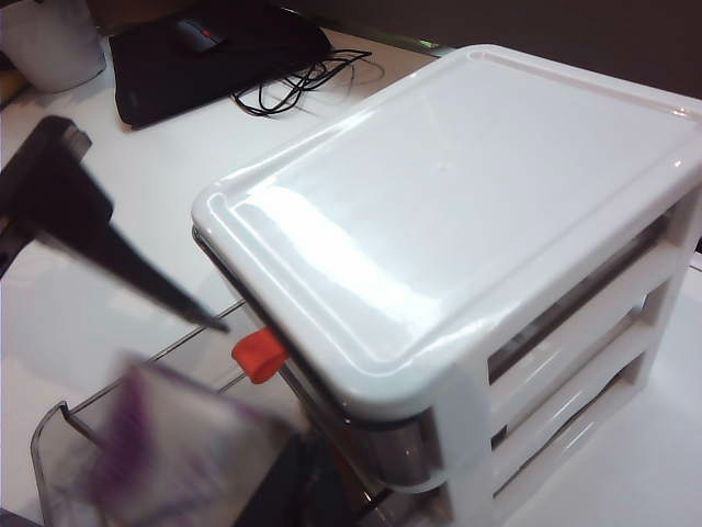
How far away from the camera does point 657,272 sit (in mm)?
186

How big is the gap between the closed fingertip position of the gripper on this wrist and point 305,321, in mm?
55

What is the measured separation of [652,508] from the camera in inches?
9.16

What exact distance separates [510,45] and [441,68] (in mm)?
308

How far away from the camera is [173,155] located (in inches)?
22.24

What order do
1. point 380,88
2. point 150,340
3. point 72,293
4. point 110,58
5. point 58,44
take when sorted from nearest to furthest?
point 150,340
point 72,293
point 380,88
point 58,44
point 110,58

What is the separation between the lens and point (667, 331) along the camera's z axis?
0.966 ft

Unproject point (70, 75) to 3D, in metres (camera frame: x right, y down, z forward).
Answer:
(-0.441, -0.287, 0.771)

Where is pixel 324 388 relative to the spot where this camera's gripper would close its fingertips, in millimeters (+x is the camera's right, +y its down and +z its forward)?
(0, -2, 43)

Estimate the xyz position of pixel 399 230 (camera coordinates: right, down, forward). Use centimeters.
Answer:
(1.4, -1.1, 16.7)

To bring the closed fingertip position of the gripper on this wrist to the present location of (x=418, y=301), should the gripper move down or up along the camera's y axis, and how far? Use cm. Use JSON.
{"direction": "up", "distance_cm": 2.6}

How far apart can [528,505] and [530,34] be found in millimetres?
411

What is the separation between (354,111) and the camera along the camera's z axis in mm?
226

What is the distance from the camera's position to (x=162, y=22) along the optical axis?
2.755ft

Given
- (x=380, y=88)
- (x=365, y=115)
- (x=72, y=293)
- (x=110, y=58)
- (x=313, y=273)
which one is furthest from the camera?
(x=110, y=58)

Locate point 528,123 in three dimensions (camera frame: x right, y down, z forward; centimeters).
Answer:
(6.6, -5.4, 19.5)

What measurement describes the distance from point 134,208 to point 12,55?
1.495ft

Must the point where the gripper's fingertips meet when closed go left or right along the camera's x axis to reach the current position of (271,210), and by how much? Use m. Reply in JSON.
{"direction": "left", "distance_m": 0.023}

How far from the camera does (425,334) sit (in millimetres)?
135

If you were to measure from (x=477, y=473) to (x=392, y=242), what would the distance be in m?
0.087

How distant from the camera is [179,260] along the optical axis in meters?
0.431

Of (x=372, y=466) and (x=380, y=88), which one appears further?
(x=380, y=88)

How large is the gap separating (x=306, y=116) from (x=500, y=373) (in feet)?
1.508

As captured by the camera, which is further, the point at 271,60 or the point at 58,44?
the point at 58,44

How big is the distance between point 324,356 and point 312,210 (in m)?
0.065

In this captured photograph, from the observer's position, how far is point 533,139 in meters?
0.186

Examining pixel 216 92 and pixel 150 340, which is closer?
pixel 150 340
